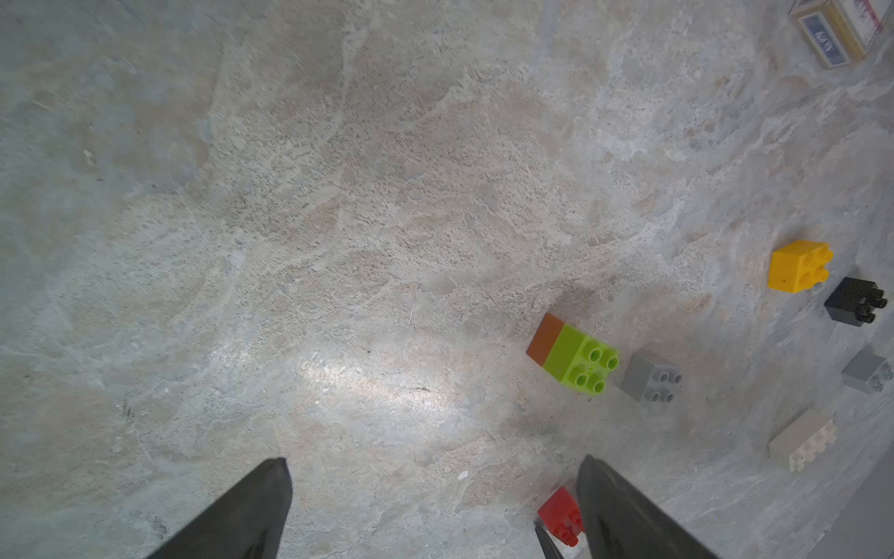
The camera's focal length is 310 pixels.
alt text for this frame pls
Toy bricks scattered on a grey stone-like surface
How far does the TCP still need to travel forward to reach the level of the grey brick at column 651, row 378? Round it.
approximately 13 cm
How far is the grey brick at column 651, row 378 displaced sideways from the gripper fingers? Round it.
17 cm to the right
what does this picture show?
A top-down view of colourful toy bricks spread on a mottled grey surface, with dark gripper fingers at the bottom edge.
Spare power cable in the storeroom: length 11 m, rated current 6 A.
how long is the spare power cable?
11 m
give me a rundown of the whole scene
Toy building bricks are scattered over a mottled grey, stone-like surface, mostly toward the right side, with the left side largely bare. A lime-green brick is joined to a brown one, and there are also grey, yellow, black, red and pale bricks. Two dark gripper fingers come in from the bottom edge, and part of a small box shows in the top right corner.
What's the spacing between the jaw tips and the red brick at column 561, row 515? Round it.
approximately 23 cm
